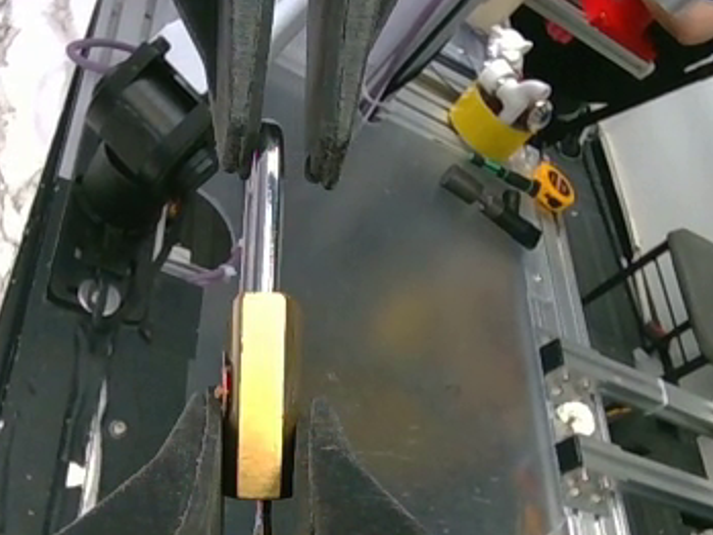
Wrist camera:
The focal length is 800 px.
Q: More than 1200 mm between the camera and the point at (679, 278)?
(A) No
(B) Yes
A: (B)
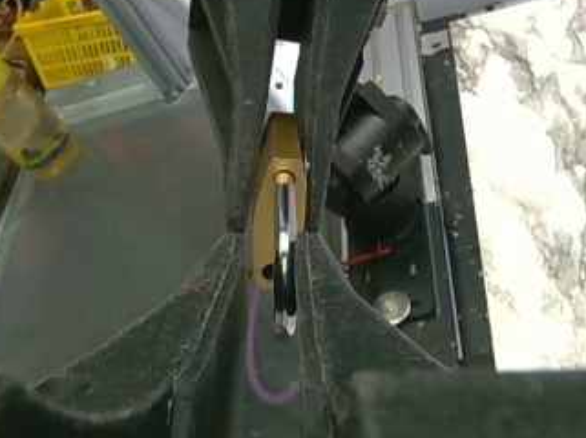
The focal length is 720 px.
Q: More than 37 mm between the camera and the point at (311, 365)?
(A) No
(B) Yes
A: (B)
